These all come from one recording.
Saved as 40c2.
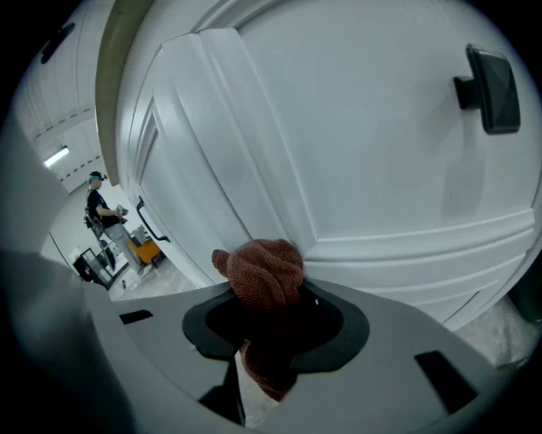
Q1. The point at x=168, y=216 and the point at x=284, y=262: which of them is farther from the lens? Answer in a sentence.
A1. The more distant is the point at x=168, y=216.

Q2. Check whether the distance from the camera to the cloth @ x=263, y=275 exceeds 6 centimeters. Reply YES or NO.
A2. YES

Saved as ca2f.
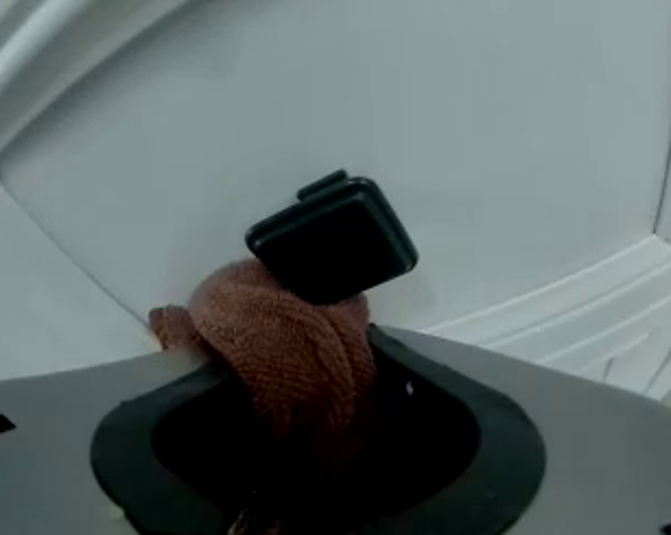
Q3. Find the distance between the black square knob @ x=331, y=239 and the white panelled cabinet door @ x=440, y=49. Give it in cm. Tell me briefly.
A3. Around 4.5 centimeters.

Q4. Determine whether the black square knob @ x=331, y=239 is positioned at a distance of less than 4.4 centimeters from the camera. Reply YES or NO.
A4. NO

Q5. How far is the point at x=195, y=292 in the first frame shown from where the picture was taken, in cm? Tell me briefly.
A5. 6.8 centimeters or so.

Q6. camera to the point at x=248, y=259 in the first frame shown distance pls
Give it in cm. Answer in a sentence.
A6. That's 9.1 centimeters.

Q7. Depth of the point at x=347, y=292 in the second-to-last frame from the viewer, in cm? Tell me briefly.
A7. Approximately 7.0 centimeters.

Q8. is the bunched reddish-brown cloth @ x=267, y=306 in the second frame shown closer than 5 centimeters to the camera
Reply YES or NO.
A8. NO

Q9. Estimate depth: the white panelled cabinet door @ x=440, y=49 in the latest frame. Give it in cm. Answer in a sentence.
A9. The white panelled cabinet door @ x=440, y=49 in the latest frame sits about 5.3 centimeters away.

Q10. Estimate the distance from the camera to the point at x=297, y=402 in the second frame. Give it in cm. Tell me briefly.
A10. Maybe 9.6 centimeters.

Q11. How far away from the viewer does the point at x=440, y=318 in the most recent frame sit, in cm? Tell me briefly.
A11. 11.9 centimeters.

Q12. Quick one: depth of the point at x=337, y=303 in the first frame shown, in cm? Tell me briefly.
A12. Close to 6.1 centimeters.

